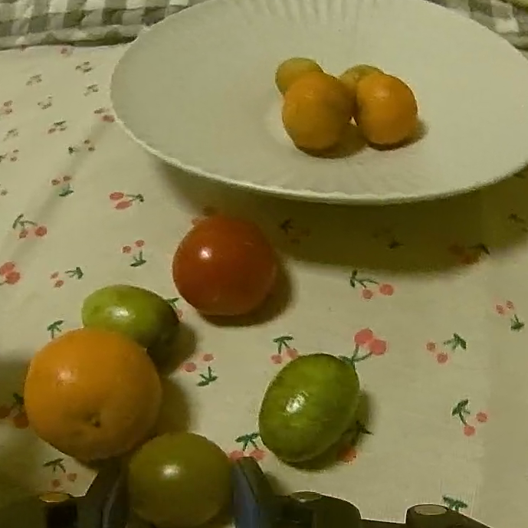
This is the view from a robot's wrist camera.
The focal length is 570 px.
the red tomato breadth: 3.6 centimeters
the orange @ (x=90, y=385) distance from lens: 16.3 centimeters
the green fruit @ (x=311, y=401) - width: 3.5 centimeters
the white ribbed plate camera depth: 27.5 centimeters
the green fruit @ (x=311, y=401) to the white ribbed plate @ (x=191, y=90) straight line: 18.7 centimeters
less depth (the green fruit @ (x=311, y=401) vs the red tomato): the green fruit
